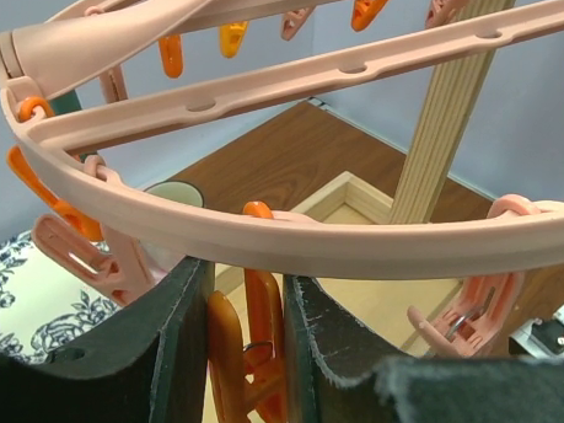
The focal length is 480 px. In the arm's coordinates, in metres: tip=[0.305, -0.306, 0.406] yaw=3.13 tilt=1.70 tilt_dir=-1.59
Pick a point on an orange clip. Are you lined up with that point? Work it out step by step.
Orange clip: at (237, 396)
Where the gripper would land if it went straight down: below the image
Offset right in the image ≈ -0.003 m
Offset up in the image ≈ -0.035 m (measured parallel to the ground, though from here the point appears above the landing spot)
Image right, in the arm's axes = (cos(yaw), sin(yaw)) = (cos(3.13), sin(3.13)) = (-1.000, 0.012)
Image up, in the arm's axes = (-sin(yaw), cos(yaw)) = (-0.012, -1.000)
Move = offset right * image right + offset up * image up = -0.003 * (-1.000, 0.012) + (-0.035) * (-0.012, -1.000) = (0.003, 0.035) m
Goal = tip + move = (0.305, -0.306) + (0.003, 0.035) = (0.308, -0.271) m
Length of the move = sqrt(0.003^2 + 0.035^2) = 0.035 m
Lined up (within 0.02 m)? 0.035 >= 0.02, so no
